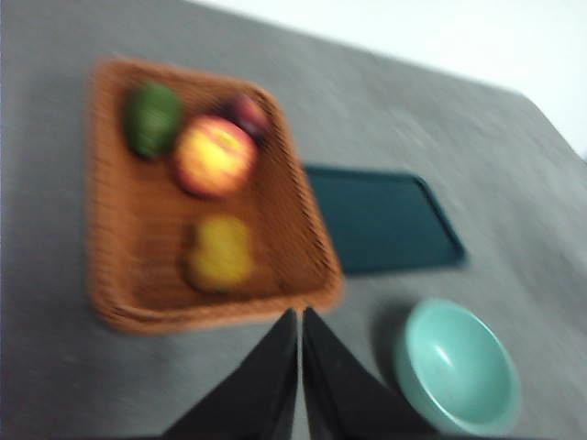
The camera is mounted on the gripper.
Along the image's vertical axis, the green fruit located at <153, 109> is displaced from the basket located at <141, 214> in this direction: up.
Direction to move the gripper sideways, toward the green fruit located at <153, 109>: left.
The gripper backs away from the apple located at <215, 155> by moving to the right.
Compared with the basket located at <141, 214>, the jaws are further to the right in the image.
